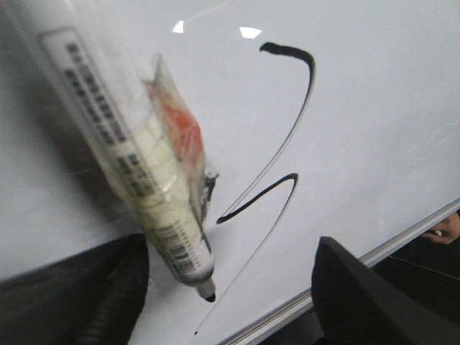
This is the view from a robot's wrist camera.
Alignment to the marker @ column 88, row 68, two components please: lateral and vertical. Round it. 3 cm left, then 6 cm up.
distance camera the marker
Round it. 8 cm.
